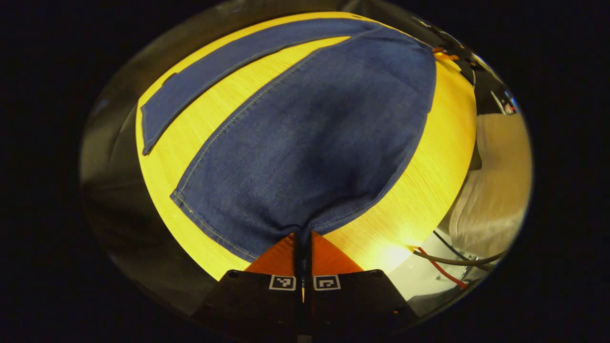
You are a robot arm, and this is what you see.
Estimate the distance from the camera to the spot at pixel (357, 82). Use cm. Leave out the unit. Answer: 15.1
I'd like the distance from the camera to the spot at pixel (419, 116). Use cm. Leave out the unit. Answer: 14.2
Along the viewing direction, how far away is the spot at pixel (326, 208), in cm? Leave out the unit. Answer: 13.4
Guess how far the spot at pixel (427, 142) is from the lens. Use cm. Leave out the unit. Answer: 14.1
